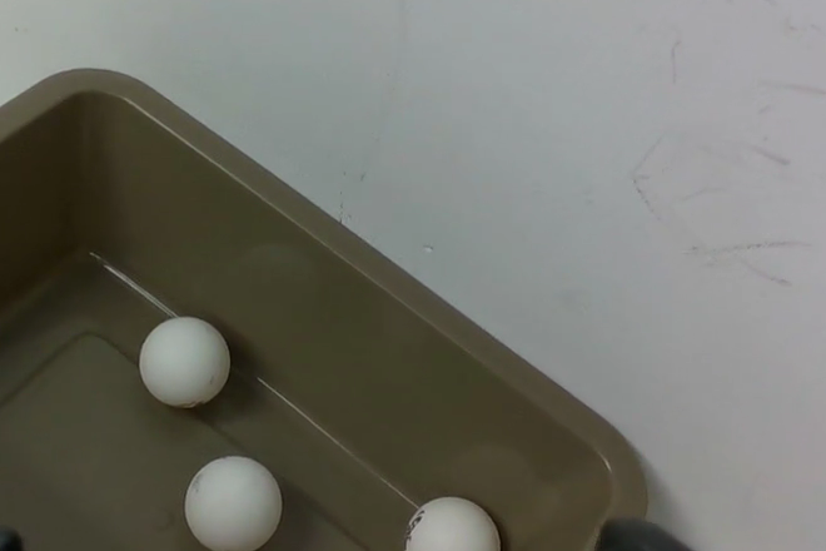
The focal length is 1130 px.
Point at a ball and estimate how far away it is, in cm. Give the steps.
Pixel: (232, 497)
Edge pixels: (185, 505), (282, 505)
Apparent size = 282 − 185 = 97 px
Actual size ≈ 4.0 cm
Distance from the camera = focal length × actual size / apparent size = 1130 × 4.0 / 97 = 46.6 cm
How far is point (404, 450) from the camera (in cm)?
50.7
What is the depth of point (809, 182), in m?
0.342
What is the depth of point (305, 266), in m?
0.483
